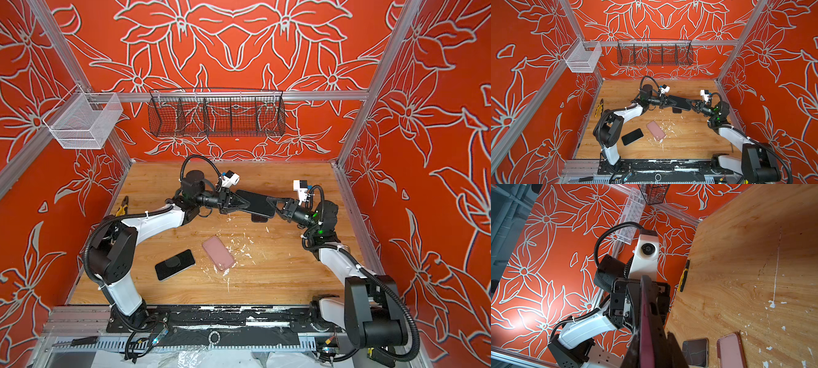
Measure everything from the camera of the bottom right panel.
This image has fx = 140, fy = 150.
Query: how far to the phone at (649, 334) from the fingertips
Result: Approximately 0.015 meters
